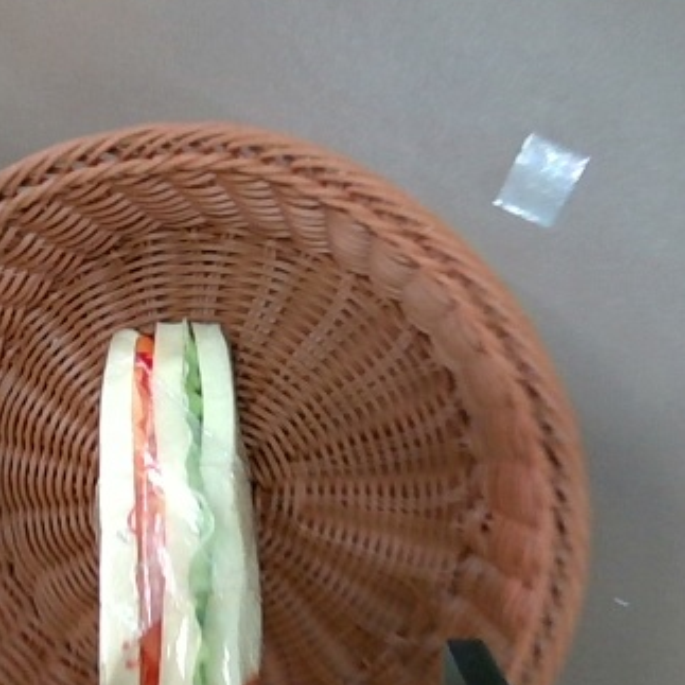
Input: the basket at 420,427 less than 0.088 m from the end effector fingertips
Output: no
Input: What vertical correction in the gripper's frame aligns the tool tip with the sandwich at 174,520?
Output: down: 0.024 m
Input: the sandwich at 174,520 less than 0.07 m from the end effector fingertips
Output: no
